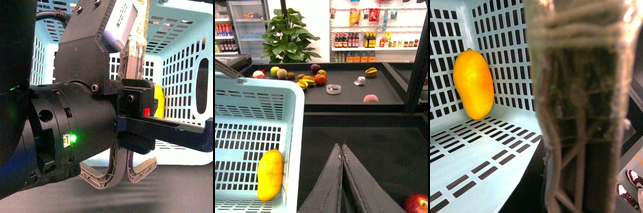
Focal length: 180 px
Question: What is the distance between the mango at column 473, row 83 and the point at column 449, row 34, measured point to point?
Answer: approx. 9.1 cm

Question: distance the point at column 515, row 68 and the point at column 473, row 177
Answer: approx. 15.9 cm

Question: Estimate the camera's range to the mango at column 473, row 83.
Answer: approx. 27.0 cm

